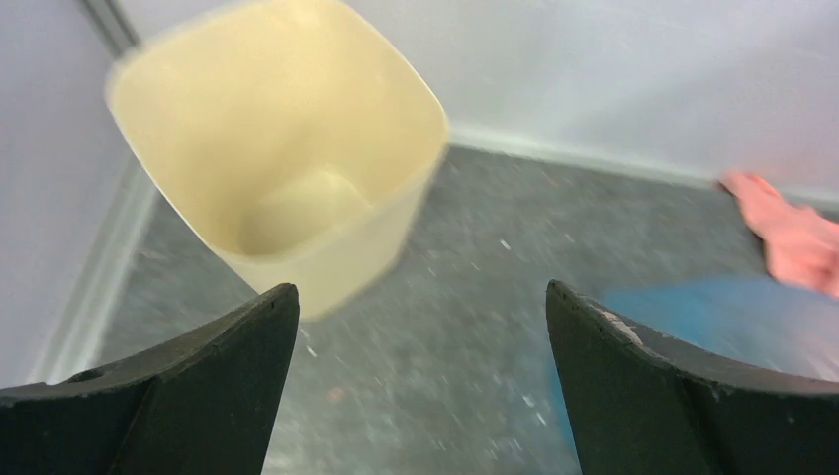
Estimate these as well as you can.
### Compute the distance between the fingertips and the trash bin at pixel <281, 118>. [m] A rough figure will do. Answer in JSON.
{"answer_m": 0.37}

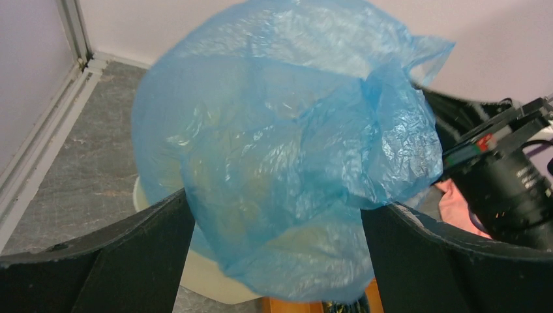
### Compute the distance between the fingertips and the trash bag at pixel <283, 117>. [m] A rough figure will do. Answer in JSON.
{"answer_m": 0.04}

